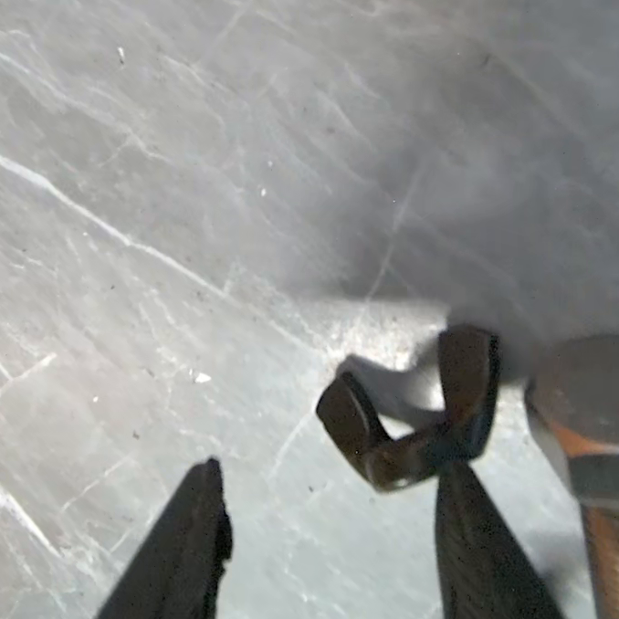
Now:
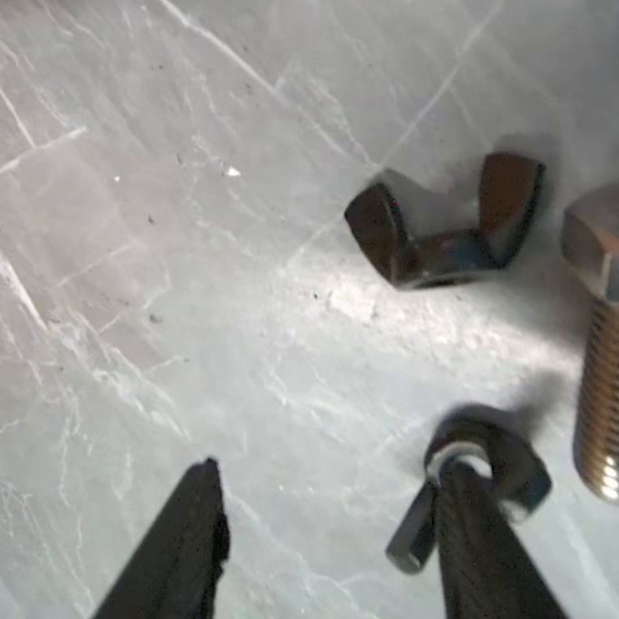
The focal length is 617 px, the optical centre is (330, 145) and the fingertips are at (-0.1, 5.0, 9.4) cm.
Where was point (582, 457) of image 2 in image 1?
out of view
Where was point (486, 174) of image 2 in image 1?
[443, 358]
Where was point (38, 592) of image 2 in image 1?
out of view
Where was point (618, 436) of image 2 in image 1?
out of view
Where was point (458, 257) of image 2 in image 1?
[431, 458]
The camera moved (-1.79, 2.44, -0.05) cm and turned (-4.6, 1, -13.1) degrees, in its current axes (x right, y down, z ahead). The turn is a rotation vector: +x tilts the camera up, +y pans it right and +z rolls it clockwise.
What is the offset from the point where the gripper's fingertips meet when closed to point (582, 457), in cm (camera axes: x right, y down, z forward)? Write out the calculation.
In image 1: out of view, so can't triangulate
Depth ≈ 10.7 cm
Right of the camera ≈ 4.4 cm
Down from the camera ≈ 5.1 cm
Offset = (right, down, depth) - fingertips = (4.4, 5.1, 10.7) - (-0.1, 5.0, 9.4) = (4.5, 0.1, 1.3) cm
Between the fingers? maybe
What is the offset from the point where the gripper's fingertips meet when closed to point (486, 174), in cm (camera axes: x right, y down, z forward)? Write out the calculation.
In image 1: (443, 358)
Lens distortion: small
Without the rotation = (443, 358) rotated by (4.6, -1, 13.1) degrees = (385, 322)
Shift in y = 322 - 174 = 148 px
Pixels from centre = 322 - 145 = 177 px
Depth = (focal length * move down - pixels from centre * move ahead) / shift = (617 * 2.44 - 177 * (-0.05)) / 148 = (1505.48 - (-8.85)) / 148 = 1514.33 / 148 = 10.2 cm
Right of the camera = (x - centre x) * depth / focal length = (486 - 330) * 10.2 / 617 = 2.6 cm
Down from the camera = (y - centre y) * depth / focal length = (174 - 145) * 10.2 / 617 = 0.5 cm
Offset = (right, down, depth) - fingertips = (2.6, 0.5, 10.2) - (-0.1, 5.0, 9.4) = (2.7, -4.5, 0.8) cm
Between the fingers? no
